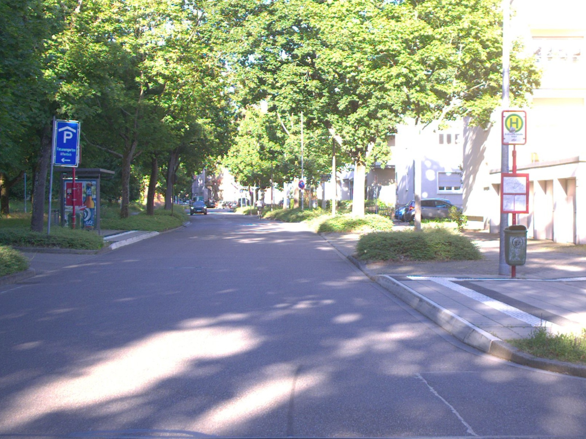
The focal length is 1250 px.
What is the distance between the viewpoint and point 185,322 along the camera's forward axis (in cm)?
1503

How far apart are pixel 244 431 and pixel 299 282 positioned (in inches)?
569

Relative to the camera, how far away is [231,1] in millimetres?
52610

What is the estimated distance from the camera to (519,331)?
1301 centimetres

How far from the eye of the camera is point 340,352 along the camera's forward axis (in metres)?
12.3

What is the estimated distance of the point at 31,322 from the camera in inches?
600

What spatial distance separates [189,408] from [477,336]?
16.5ft

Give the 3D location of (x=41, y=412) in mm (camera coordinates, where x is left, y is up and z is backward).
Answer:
(1751, -1341, -8763)

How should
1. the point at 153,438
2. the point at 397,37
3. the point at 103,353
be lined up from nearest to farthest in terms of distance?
the point at 153,438
the point at 103,353
the point at 397,37

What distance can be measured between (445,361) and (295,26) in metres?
40.9

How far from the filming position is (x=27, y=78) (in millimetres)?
26512

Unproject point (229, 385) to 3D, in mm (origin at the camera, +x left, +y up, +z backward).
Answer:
(517, -1335, -10146)

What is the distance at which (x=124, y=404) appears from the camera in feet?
30.4

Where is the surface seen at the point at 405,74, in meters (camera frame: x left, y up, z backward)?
(-2.63, 3.38, -29.30)

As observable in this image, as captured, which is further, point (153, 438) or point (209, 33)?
point (209, 33)

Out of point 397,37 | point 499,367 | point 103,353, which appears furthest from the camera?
point 397,37

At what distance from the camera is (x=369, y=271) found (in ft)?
87.7

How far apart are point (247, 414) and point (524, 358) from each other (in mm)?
3762

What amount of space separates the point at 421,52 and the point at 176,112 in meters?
30.4

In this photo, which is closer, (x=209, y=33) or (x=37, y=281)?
(x=37, y=281)

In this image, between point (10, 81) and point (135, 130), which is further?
point (135, 130)

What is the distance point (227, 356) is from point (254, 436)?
3758 millimetres

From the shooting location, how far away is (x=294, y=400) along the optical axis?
9.37m
